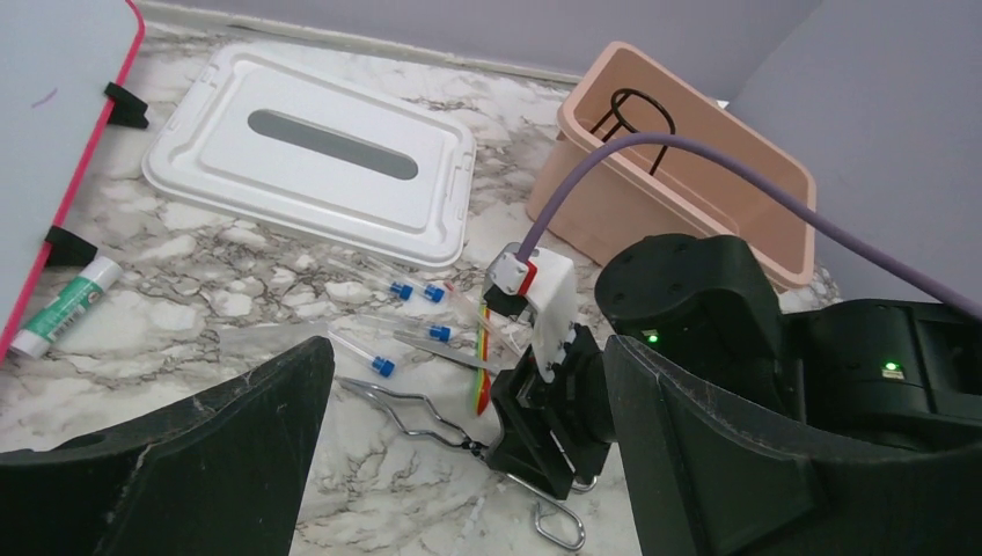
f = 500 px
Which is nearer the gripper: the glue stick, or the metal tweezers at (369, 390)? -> the metal tweezers
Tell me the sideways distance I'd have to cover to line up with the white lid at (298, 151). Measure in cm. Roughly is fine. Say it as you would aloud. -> eighteen centimetres left
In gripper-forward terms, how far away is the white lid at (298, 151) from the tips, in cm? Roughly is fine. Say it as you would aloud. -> thirty-three centimetres
